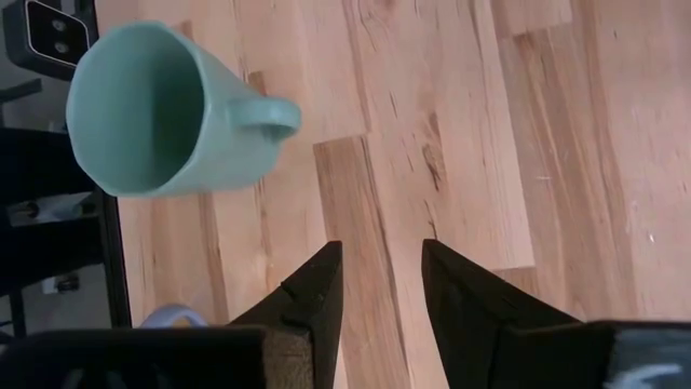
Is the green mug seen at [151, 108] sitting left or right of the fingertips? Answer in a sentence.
To center on the green mug seen at [151, 108], the arm must translate left.
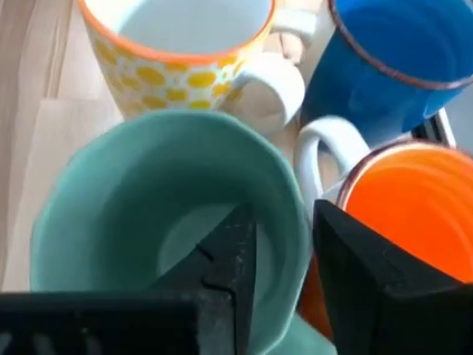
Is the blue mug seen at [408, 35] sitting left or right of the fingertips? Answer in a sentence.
To center on the blue mug seen at [408, 35], the arm must translate right.
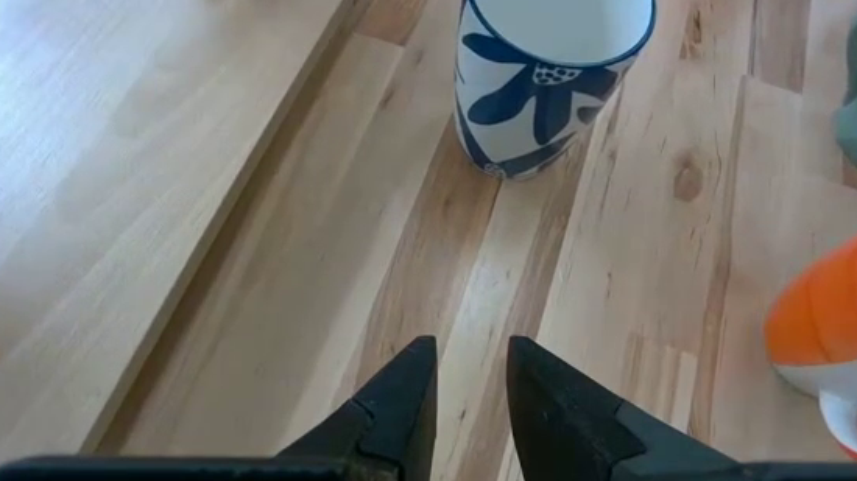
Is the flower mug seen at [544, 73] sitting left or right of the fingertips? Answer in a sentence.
To center on the flower mug seen at [544, 73], the arm must translate right.
